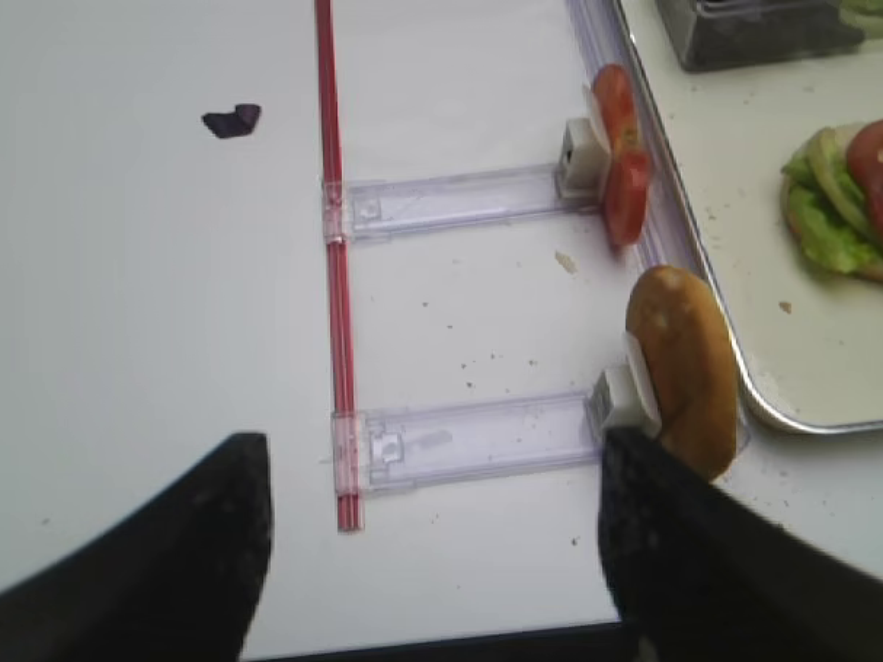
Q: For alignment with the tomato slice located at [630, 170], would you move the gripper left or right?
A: Right
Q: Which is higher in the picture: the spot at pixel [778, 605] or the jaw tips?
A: The jaw tips
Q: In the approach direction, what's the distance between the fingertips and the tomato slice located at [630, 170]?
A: 0.237 m
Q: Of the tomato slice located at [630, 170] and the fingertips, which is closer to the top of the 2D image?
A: The tomato slice located at [630, 170]
